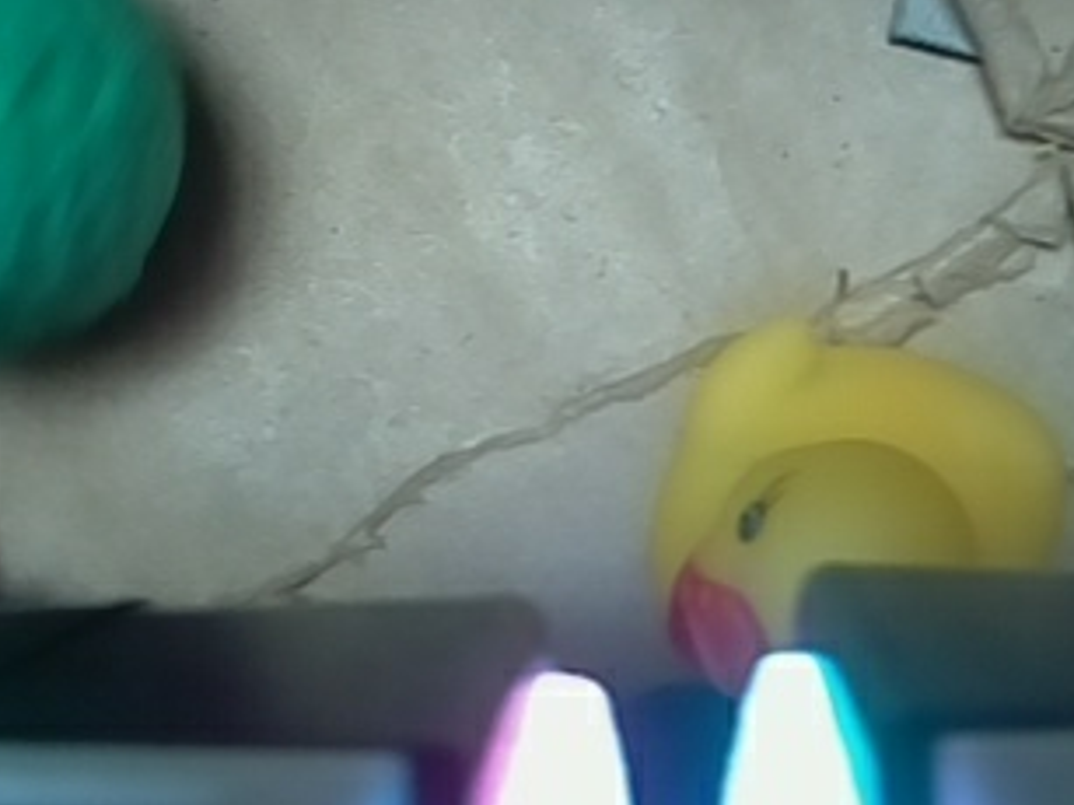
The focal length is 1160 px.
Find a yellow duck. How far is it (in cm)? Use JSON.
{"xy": [799, 407], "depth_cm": 10.1}
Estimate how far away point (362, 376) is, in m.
0.107
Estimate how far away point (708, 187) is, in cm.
10.7
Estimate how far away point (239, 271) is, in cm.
10.9
